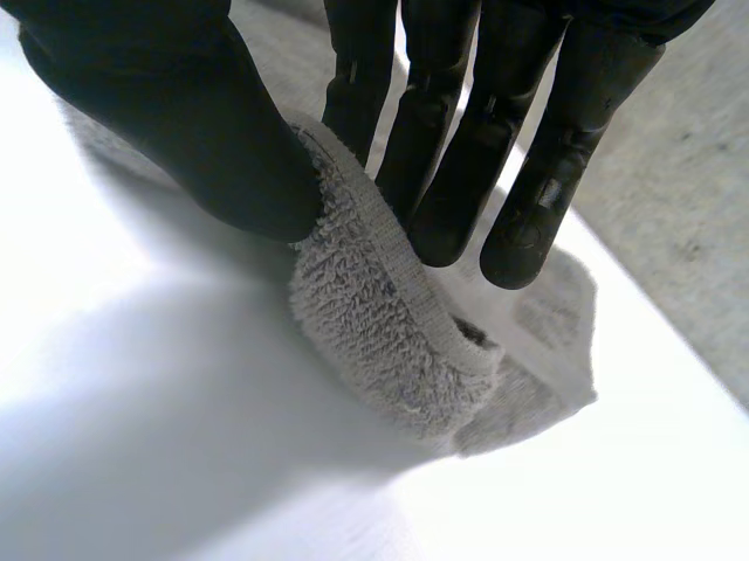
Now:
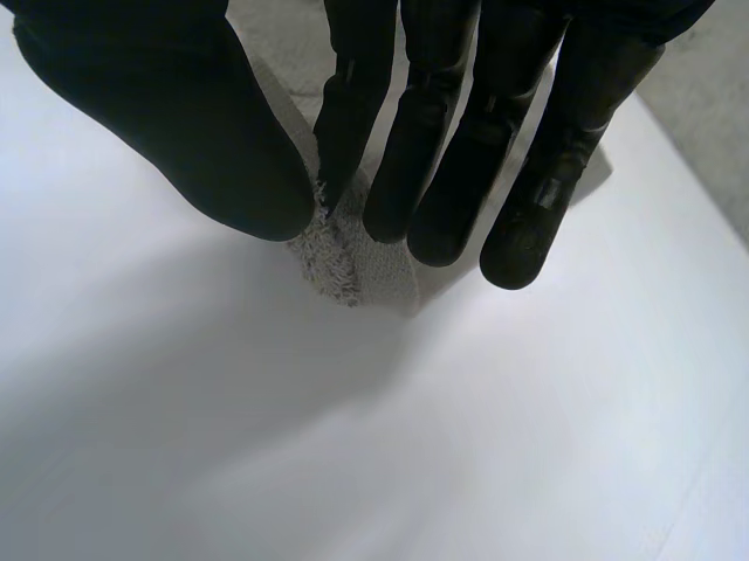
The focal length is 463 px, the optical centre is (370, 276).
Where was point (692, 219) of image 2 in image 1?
[735, 436]
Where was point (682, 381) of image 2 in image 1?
out of view
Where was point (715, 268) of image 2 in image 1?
out of view
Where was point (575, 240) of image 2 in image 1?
[639, 484]
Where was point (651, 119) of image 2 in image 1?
[666, 322]
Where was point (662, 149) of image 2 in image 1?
[685, 354]
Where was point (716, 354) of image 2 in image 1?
out of view
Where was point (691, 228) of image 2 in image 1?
[738, 448]
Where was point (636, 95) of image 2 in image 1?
[647, 297]
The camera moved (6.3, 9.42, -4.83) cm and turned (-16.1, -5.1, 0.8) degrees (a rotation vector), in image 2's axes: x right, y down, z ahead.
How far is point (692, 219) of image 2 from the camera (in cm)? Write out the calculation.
Match in image 1: (735, 436)
Lens distortion: small
Without the rotation = (735, 436) rotated by (16.1, 5.1, -0.8) degrees = (785, 301)
Shift in x = 785 - 692 = 93 px
Pixels from centre = 785 - 370 = 415 px
Depth = (focal length · move right - pixels from centre · move ahead) / shift = (463 · 6.3 - 415 · (-4.83)) / 93 = (2916.9 - (-2004.45)) / 93 = 4921.35 / 93 = 52.9 cm
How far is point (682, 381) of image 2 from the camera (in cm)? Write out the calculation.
Match in image 1: out of view, so can't triangulate
Depth ≈ 42.2 cm
